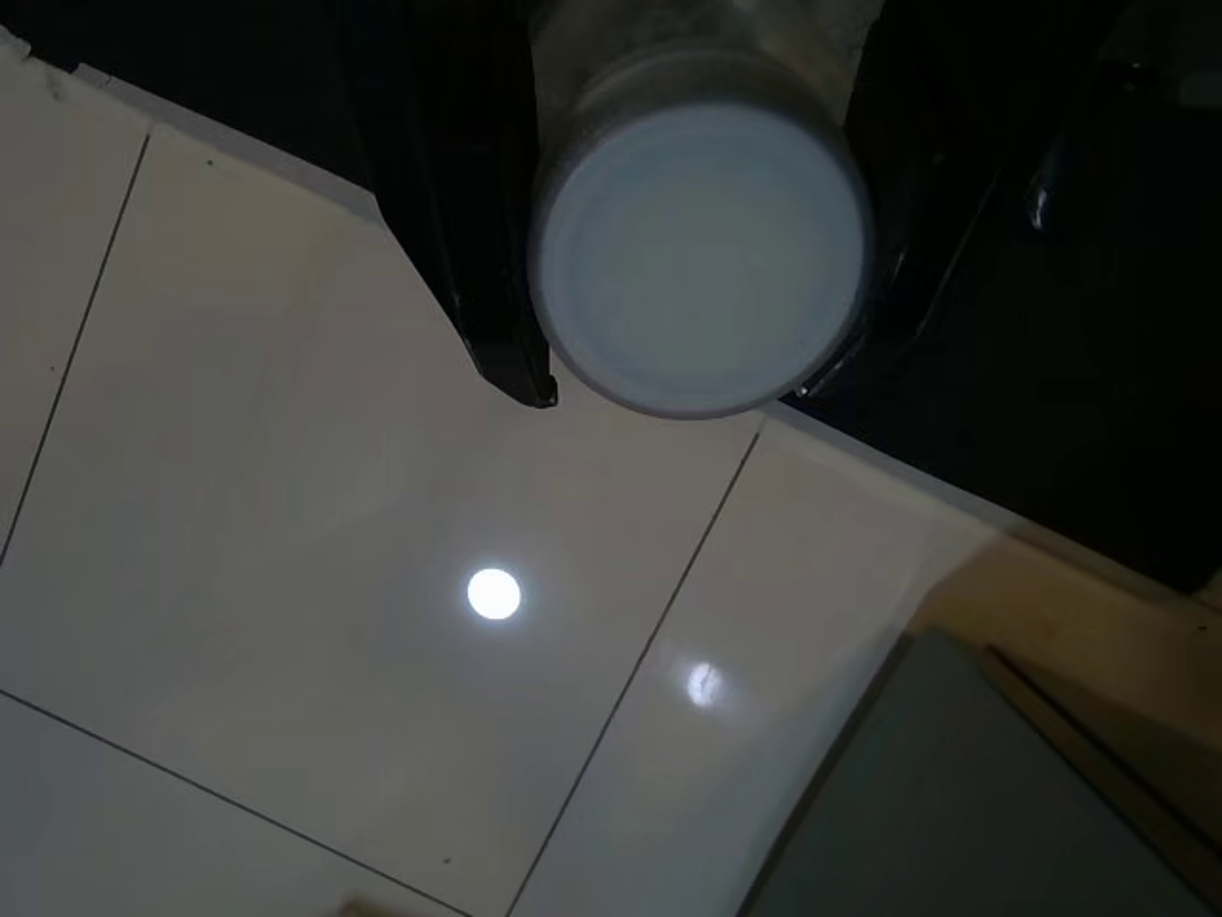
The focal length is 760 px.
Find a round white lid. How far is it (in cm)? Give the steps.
Location: (697, 266)
Opposite edges: (533, 258), (865, 258)
Size in pixels = 865 - 533 = 332 px
True size ≈ 3.1 cm
Distance from the camera = focal length * true size / size in pixels = 760 * 3.1 / 332 = 7.1 cm
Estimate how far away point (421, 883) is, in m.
0.791
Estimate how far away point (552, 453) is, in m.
0.706
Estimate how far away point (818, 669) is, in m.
0.729
